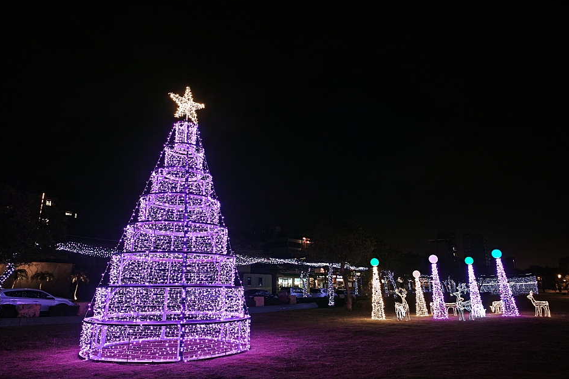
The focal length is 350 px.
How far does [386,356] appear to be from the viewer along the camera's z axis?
26.8 feet

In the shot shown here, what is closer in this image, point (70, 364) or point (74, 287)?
point (70, 364)

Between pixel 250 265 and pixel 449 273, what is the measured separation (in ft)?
155

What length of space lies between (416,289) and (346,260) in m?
7.48

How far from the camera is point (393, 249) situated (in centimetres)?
4591

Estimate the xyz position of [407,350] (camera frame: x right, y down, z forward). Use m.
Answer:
(3.19, 4.18, 8.89)

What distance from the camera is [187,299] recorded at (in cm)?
1028

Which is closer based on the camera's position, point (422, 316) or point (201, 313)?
point (201, 313)

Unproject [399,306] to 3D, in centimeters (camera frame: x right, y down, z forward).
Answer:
(589, 602, 1767)

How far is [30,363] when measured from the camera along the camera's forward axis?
7.79 m

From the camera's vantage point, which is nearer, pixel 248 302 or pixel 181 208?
pixel 181 208

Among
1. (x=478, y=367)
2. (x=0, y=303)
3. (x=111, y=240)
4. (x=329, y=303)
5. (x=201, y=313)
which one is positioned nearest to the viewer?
(x=478, y=367)

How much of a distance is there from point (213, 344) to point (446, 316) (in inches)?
535

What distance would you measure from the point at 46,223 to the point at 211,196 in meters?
12.2

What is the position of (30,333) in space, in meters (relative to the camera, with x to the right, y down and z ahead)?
(-9.39, 5.33, 12.91)

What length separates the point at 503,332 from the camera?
11.8 metres

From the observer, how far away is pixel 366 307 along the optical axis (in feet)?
91.9

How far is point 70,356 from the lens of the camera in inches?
337

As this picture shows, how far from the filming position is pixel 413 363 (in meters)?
7.37

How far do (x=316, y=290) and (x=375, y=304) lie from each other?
37.1 m

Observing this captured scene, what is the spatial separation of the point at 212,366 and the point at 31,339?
8095 millimetres

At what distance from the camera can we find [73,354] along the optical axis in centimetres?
878

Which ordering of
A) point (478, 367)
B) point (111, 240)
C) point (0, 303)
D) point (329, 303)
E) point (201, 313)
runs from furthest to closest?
point (111, 240) → point (329, 303) → point (0, 303) → point (201, 313) → point (478, 367)
